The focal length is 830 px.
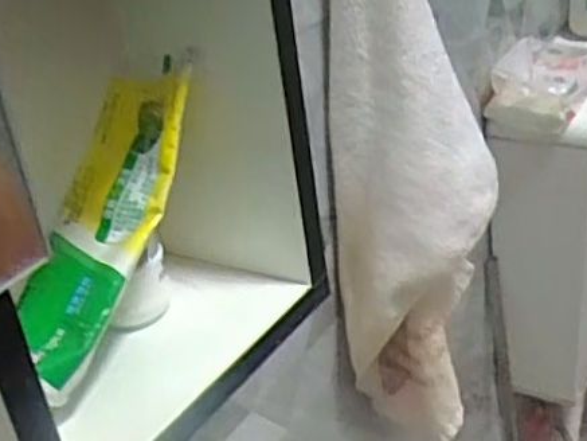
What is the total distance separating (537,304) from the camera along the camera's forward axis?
3.518 ft

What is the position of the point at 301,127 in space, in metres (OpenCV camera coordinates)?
(0.004, -0.047, 0.415)

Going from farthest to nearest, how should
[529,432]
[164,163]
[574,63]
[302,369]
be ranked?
[529,432] > [574,63] > [302,369] > [164,163]

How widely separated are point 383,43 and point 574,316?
66.1 cm

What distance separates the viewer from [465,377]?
1009 millimetres

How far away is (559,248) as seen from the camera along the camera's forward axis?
1.032 meters

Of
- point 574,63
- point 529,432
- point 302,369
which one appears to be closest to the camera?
point 302,369

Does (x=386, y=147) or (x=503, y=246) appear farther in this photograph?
(x=503, y=246)

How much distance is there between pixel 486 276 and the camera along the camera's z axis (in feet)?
3.283

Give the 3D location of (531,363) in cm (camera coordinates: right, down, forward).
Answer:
(31.9, 19.2, 110.5)

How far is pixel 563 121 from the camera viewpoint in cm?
90.1

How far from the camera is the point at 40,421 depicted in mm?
300

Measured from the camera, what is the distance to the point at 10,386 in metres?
0.288

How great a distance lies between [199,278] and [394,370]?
351mm

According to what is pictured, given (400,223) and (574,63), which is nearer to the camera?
(400,223)

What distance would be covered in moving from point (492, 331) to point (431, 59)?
0.554m

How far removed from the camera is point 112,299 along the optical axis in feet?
1.246

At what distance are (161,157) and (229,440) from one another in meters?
0.270

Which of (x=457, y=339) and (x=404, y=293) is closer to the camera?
(x=404, y=293)

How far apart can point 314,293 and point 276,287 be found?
22 millimetres

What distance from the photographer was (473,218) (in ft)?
2.072

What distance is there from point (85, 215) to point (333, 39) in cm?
26.6

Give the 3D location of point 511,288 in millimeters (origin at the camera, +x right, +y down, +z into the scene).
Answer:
(273, 85, 1034)
